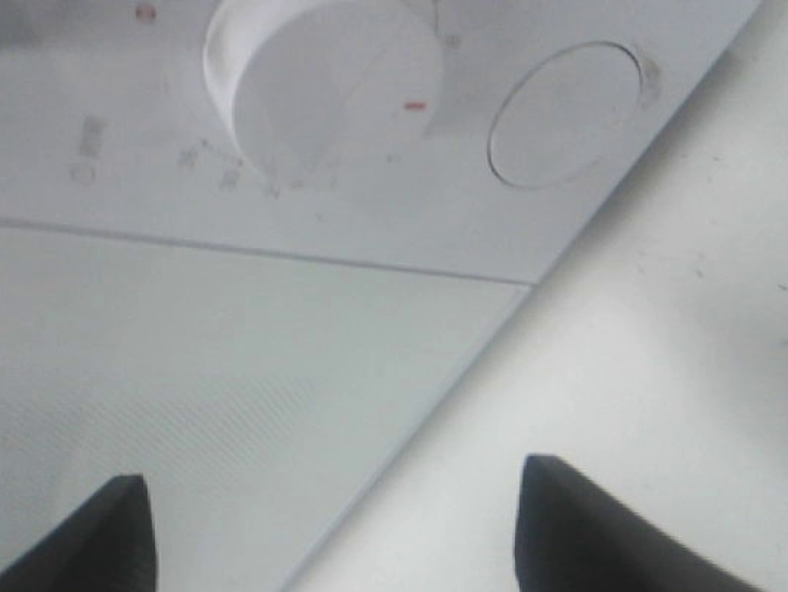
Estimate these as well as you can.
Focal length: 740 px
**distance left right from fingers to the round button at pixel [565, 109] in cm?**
Right by 5.1 centimetres

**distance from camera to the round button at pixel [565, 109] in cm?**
14.8 centimetres

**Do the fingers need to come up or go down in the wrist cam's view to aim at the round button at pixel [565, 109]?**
Up

